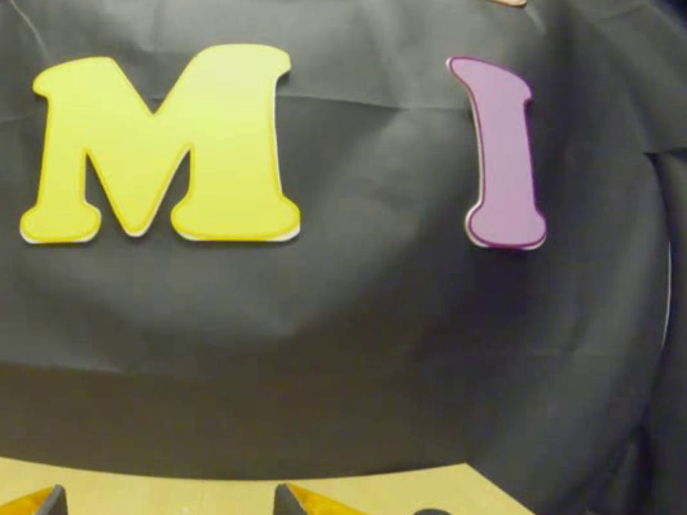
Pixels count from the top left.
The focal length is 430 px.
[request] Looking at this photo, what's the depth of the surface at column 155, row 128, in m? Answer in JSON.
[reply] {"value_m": 0.468}
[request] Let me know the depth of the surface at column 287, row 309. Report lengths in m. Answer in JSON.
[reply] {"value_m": 0.470}
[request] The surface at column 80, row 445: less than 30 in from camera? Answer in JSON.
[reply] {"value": true}
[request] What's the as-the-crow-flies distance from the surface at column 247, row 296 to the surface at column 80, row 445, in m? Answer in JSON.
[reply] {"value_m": 0.313}
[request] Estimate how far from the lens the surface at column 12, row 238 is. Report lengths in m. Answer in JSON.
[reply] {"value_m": 0.399}
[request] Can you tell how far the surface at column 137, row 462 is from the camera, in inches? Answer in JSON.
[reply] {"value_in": 16.6}
